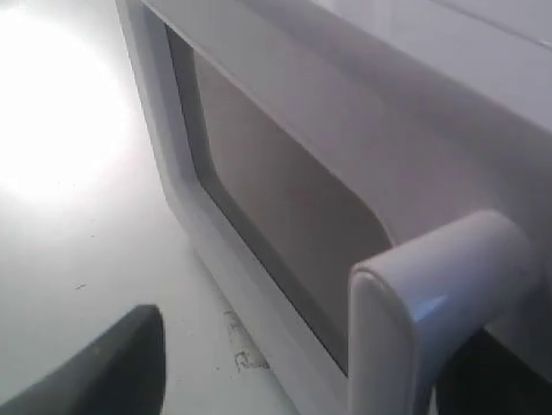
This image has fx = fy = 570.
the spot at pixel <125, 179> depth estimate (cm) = 51.1
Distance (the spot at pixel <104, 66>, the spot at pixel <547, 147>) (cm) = 66.2
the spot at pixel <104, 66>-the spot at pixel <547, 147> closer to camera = spot at pixel <547, 147>
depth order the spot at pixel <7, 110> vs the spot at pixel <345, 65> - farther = spot at pixel <7, 110>
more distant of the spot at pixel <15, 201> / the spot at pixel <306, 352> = spot at pixel <15, 201>
